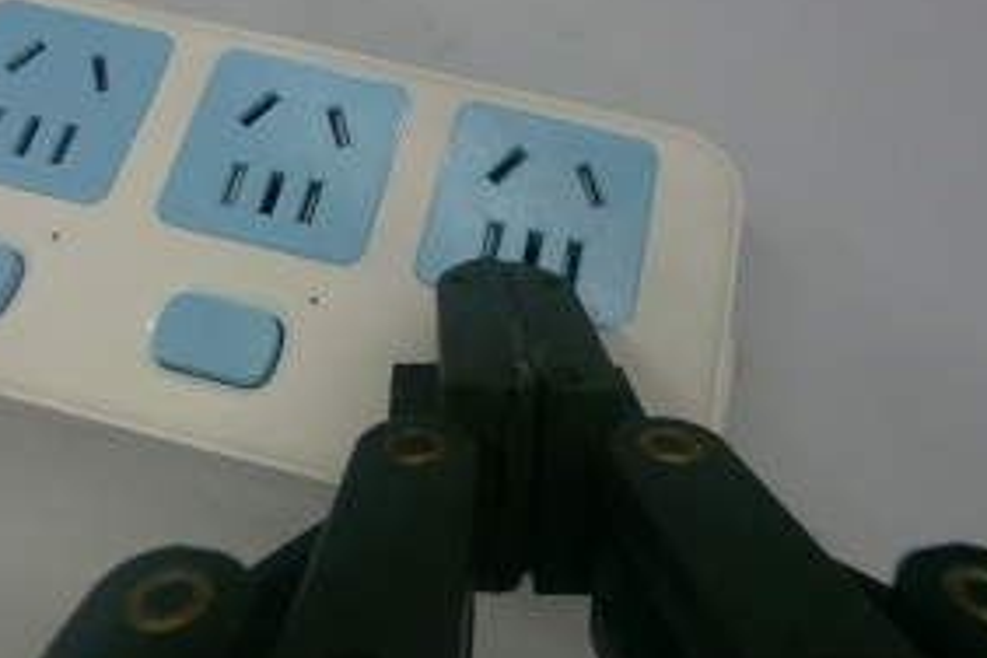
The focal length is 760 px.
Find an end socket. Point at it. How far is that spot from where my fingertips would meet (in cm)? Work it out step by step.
Where the fingertips would meet: pixel (489, 327), depth ≈ 11.2 cm
End socket: pixel (540, 208), depth ≈ 12.1 cm
Forward = object depth − fingertip depth = 12.1 − 11.2 = 0.9 cm
Right of the fingertips ≈ 0.9 cm
Down from the fingertips ≈ -1.8 cm
Total distance = √(forward² + right² + down²) = √(0.9² + 0.9² + (-1.8)²) = 2.2 cm
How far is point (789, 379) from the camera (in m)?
0.14
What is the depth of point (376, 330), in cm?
11.3
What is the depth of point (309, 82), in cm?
12.8
